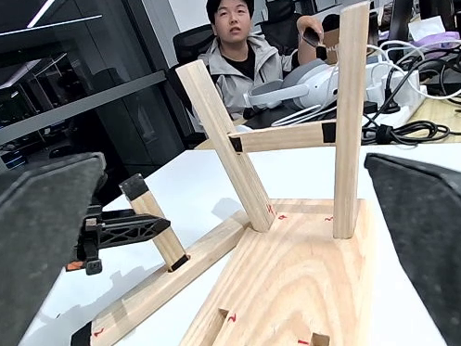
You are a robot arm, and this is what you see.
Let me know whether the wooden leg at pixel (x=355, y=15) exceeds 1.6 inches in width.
No.
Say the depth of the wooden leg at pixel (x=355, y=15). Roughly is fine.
~9 inches.
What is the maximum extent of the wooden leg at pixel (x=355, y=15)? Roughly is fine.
~8 inches.
